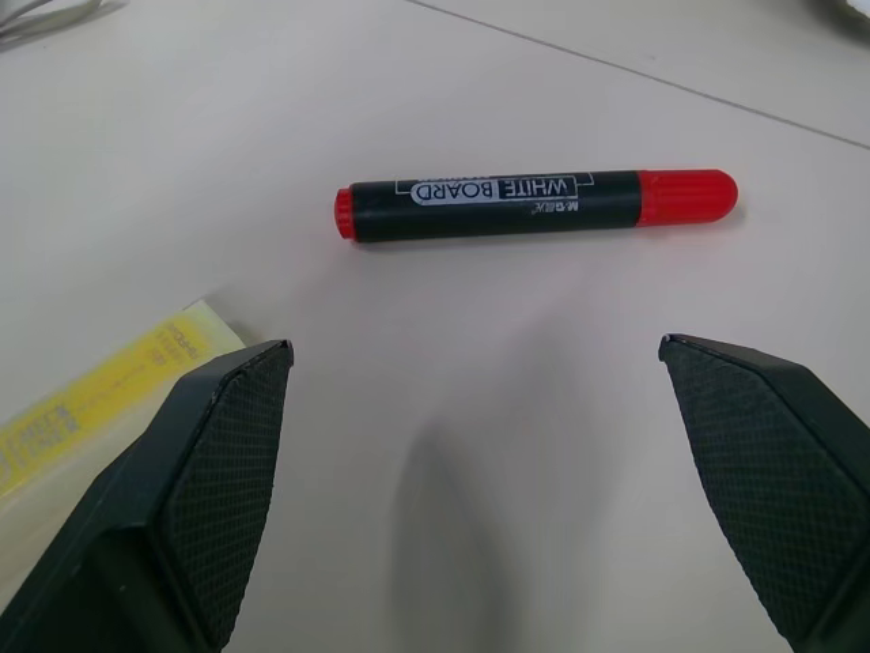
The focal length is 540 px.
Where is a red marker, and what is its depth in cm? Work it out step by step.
Position in the image: (375, 211)
Edges: (335, 214), (736, 193)
Size in the image = sqrt((736 - 335)^2 + (214 - 193)^2) = 402 px
Actual size ≈ 12.3 cm
Distance = focal length * actual size / size in the image = 540 * 12.3 / 402 = 16.5 cm
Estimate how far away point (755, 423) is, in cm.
7.4
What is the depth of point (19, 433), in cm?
12.4
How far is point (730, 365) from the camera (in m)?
0.079
